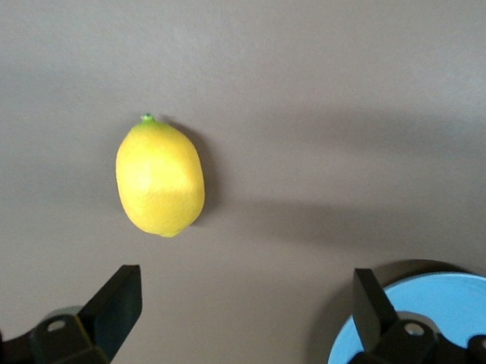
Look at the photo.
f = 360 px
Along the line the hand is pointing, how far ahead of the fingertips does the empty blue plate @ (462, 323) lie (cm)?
13.8 cm
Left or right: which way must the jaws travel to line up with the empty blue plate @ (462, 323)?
Right
